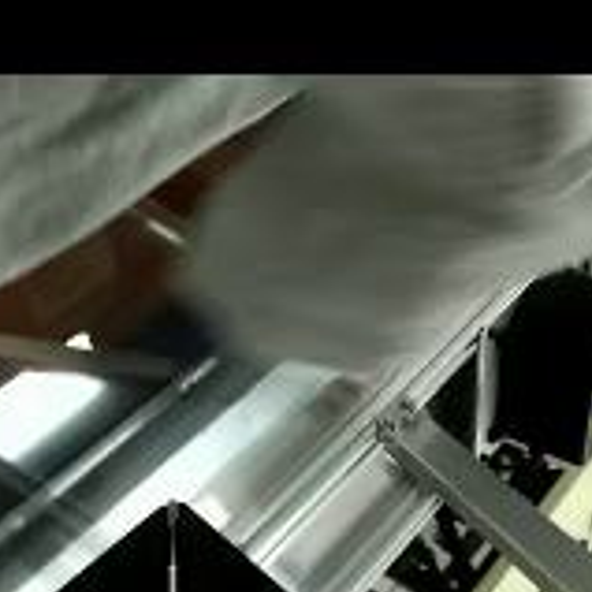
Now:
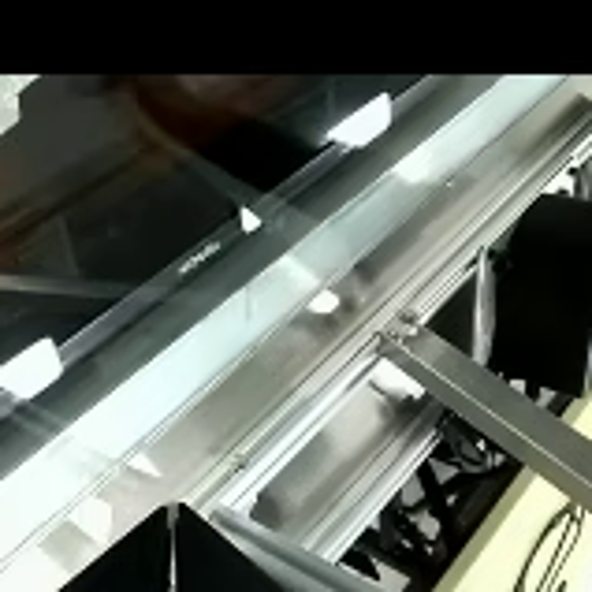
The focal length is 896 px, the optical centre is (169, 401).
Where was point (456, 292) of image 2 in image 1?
[457, 370]
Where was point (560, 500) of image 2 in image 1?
hidden
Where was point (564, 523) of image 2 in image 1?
hidden
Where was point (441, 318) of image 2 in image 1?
[443, 393]
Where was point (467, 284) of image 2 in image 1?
[468, 362]
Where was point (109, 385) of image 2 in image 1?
[119, 493]
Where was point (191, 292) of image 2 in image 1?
[197, 401]
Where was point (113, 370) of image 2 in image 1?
[123, 479]
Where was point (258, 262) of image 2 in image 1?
[261, 367]
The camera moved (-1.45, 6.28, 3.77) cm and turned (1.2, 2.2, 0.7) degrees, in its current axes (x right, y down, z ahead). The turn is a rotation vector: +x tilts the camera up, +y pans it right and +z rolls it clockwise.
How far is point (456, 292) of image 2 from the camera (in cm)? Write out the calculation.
Match in image 1: (457, 370)
Lens distortion: small
With the camera's turn undone = (457, 370) rotated by (-1.2, -2.2, -0.7) degrees = (419, 386)
Parallax in y = 386 - 292 = 94 px
Pixels from centre = 386 - 401 = -15 px
Depth = (focal length * move down - pixels from centre * move ahead) / parallax = (896 * 6.28 - (-15) * 3.77) / 94 = (5626.88 - (-56.55)) / 94 = 5683.43 / 94 = 60.5 cm
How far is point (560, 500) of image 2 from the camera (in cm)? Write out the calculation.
Match in image 1: hidden, so can't triangulate
Depth ~ 94.5 cm
